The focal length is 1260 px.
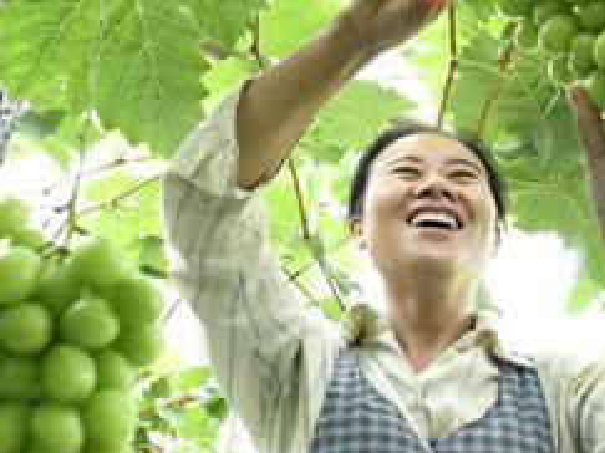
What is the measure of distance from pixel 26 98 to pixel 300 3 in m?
0.51

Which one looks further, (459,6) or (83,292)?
(459,6)

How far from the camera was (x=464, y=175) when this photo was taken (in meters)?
1.92

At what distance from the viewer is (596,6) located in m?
1.09

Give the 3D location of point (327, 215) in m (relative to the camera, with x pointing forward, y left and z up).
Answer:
(2.81, -0.05, 0.03)

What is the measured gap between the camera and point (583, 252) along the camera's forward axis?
197 cm

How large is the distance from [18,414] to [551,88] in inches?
50.7

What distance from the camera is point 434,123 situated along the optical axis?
6.68 feet

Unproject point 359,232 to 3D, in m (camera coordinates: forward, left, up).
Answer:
(2.10, -0.09, -0.01)

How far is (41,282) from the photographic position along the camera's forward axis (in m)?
0.69

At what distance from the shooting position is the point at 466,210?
1.90 metres

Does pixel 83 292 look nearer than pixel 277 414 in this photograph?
Yes

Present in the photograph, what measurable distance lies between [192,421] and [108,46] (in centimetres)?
234

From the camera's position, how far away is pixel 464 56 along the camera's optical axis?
1795mm

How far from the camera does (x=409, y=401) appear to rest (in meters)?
1.76

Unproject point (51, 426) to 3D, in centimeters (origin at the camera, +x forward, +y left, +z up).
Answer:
(65, 13, -10)

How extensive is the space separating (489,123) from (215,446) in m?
2.01

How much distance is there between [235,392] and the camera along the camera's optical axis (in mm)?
1722

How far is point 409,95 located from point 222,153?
55 centimetres

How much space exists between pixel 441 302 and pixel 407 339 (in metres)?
0.08
